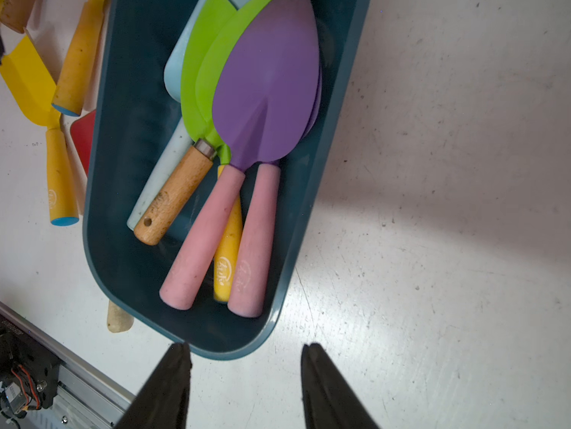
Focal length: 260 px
For someone standing behind the camera and looking the same way, is the pink handle seen at <187, 271> to their right or left?
Answer:
left
One statement says the dark teal storage box seen at <137, 117> is right of the image centre; another says it is left. Which should be accepted, the second or the first?
Answer:
the second
Where would you grab the dark teal storage box seen at <137, 117>, its right or left side, to pull it out toward the nearest side edge of the image?
Answer:
left
Does the wooden handle seen at <195, 165> fall inside the right half of the frame?
Answer:
no
